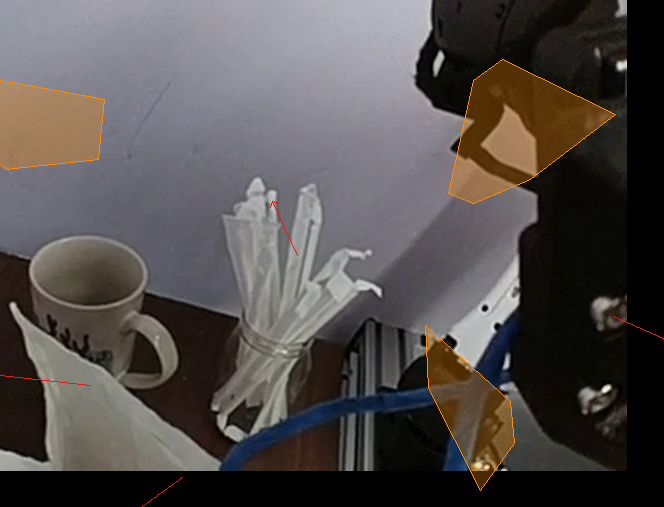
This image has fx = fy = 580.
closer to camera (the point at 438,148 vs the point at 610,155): The point at 610,155
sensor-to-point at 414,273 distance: 669 mm
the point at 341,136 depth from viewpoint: 596 mm
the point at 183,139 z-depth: 608 mm
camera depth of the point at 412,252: 657 mm
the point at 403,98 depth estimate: 571 mm
